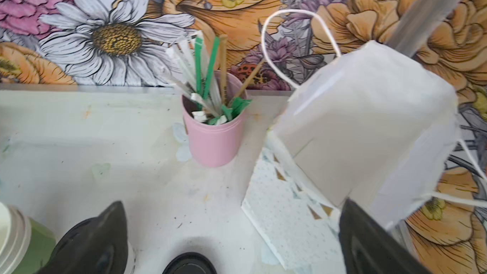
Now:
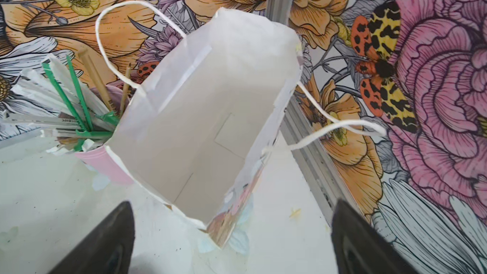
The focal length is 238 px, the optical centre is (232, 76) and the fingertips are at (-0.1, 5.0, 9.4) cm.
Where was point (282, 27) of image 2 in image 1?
[436, 78]
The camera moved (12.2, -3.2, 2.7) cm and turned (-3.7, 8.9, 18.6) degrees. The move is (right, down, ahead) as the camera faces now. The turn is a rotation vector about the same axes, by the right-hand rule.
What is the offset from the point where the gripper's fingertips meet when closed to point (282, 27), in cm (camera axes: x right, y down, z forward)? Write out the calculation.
Match in image 1: (436, 78)
Lens distortion: small
Without the rotation = (436, 78) rotated by (3.7, -8.9, -18.6) degrees = (370, 10)
Parallax in x = 370 - 282 = 88 px
Pixels from centre = 370 - 232 = 138 px
Depth = (focal length × move right - pixels from centre × move ahead) / parallax = (238 × 12.2 - 138 × 2.7) / 88 = (2903.6 - 372.6) / 88 = 2531 / 88 = 28.8 cm
Right of the camera ≈ 6.0 cm
Down from the camera ≈ -5.6 cm
From the fingertips = (right, down, depth) - fingertips = (6.0, -5.6, 28.8) - (-0.1, 5.0, 9.4) = (6.1, -10.6, 19.4) cm
Would the fingertips close on that exact spot? no
